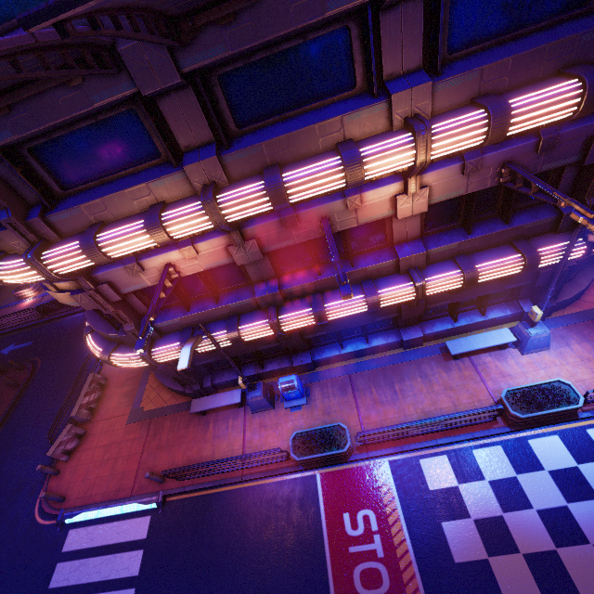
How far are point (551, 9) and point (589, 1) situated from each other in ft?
2.36

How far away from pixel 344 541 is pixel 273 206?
1066 cm

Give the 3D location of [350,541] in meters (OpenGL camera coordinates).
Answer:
(1.73, -7.93, -9.62)

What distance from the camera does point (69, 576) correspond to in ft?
36.7

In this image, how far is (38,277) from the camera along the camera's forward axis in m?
8.12

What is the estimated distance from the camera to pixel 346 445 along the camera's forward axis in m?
10.6

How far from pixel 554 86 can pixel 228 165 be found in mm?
7215

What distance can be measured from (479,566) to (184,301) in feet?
40.3

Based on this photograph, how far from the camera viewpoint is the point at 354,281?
10.4 meters

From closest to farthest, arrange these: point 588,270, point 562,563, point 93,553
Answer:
point 562,563, point 93,553, point 588,270

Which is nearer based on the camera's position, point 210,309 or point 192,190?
point 192,190

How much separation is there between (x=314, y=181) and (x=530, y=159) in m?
5.94

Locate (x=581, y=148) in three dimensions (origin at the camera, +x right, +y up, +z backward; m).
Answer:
(7.46, 3.88, -7.79)

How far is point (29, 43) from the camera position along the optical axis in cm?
352

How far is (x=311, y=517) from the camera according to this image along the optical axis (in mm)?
10352

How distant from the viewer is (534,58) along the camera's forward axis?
6.32 metres

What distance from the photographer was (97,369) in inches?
717

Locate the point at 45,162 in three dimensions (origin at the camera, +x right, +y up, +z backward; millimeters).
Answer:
(-6416, 3415, -7562)

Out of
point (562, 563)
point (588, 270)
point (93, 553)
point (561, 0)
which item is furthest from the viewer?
point (588, 270)

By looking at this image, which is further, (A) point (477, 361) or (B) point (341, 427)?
(A) point (477, 361)

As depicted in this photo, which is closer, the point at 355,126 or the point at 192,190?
the point at 355,126

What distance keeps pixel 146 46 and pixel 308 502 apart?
13.5 m

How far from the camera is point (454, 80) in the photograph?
6477 mm
